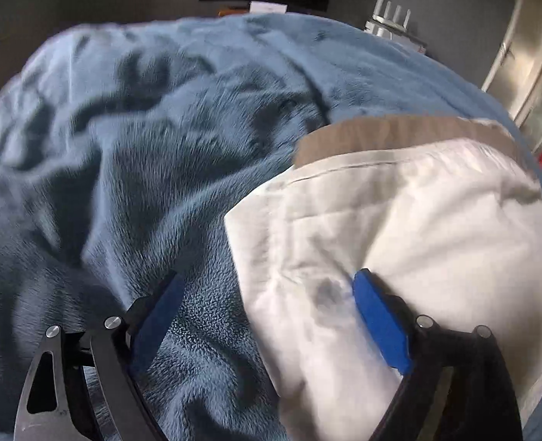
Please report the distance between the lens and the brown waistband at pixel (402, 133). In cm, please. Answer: It's about 12.7 centimeters away.
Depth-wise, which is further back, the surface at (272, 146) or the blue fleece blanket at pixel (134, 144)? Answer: Probably the surface at (272, 146).
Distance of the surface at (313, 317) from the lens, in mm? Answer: It's 102 millimeters away.
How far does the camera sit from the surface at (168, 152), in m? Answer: Roughly 0.161 meters.
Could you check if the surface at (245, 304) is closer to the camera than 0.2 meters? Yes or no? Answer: Yes
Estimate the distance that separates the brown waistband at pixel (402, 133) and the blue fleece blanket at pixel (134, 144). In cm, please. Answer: Just about 19.3 centimeters.
